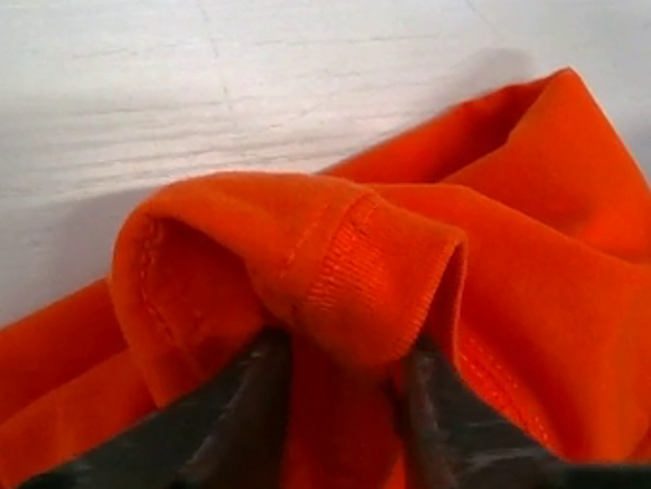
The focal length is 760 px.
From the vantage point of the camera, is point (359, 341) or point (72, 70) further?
point (72, 70)

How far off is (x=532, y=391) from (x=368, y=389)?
0.050m

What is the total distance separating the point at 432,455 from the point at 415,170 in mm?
131

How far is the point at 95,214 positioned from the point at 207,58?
1.83 inches

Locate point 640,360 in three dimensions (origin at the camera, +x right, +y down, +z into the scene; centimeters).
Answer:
(8.0, 3.0, 18.6)

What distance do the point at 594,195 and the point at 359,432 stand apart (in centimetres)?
9.2

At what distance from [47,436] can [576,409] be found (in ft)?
0.385

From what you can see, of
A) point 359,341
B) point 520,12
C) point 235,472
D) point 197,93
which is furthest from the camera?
point 520,12

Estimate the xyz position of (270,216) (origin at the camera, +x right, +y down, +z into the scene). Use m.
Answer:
(-0.009, -0.005, 0.134)

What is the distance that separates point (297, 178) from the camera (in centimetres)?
14.3

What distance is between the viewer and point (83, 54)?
0.581 ft

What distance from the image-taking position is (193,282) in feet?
0.481

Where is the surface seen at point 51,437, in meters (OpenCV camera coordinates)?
(-0.057, 0.040, 0.159)

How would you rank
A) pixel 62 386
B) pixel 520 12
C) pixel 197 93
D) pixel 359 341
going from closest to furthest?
pixel 359 341, pixel 62 386, pixel 197 93, pixel 520 12

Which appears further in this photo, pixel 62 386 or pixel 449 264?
pixel 62 386

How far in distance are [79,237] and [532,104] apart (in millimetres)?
124

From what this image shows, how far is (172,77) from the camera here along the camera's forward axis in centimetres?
18.5

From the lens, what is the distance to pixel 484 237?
174 mm

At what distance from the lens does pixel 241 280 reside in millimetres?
146

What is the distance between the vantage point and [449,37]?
21.5 cm

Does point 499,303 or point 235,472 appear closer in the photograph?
point 235,472

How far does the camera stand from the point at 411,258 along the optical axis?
132mm

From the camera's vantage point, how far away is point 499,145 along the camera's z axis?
216 mm
